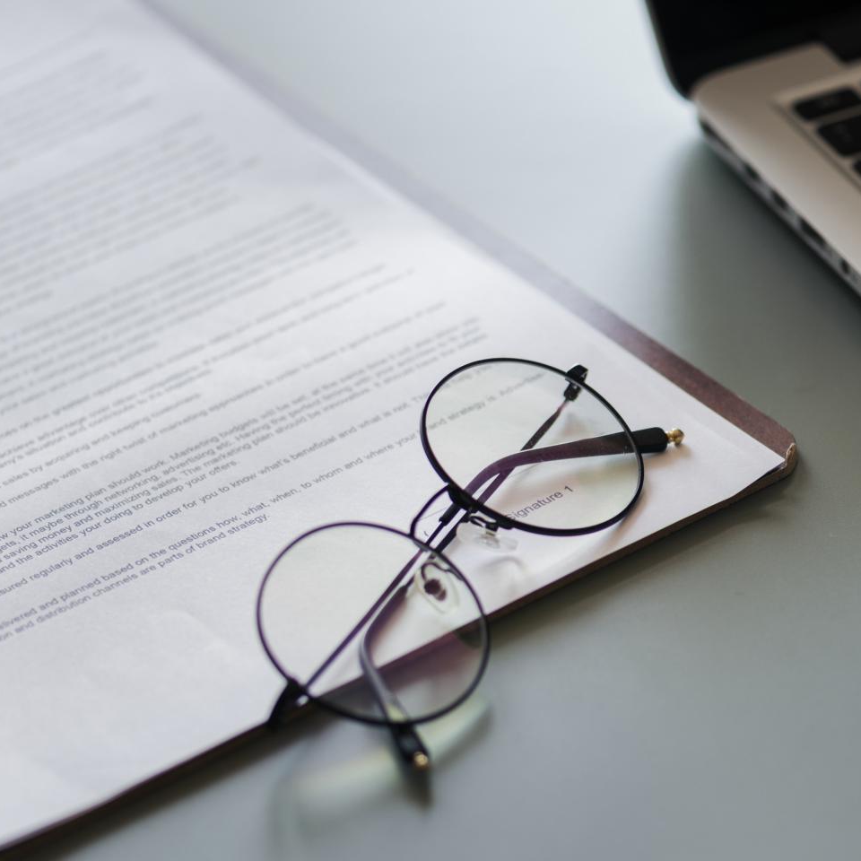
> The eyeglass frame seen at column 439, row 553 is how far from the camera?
The camera is 47.7 centimetres from the eyeglass frame seen at column 439, row 553.
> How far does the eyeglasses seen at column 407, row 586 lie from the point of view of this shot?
The camera is 47.2 centimetres from the eyeglasses seen at column 407, row 586.
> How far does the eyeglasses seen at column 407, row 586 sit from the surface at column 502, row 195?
roughly 18.9 centimetres
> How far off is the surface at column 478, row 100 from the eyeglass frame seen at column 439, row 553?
Close to 24.2 centimetres.
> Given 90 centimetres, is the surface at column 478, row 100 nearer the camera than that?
Yes
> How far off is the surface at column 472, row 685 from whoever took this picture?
It's roughly 46.1 centimetres from the lens.
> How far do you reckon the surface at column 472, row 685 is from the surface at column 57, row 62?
Just about 31.5 centimetres.
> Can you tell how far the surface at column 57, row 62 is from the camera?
66.1 centimetres.
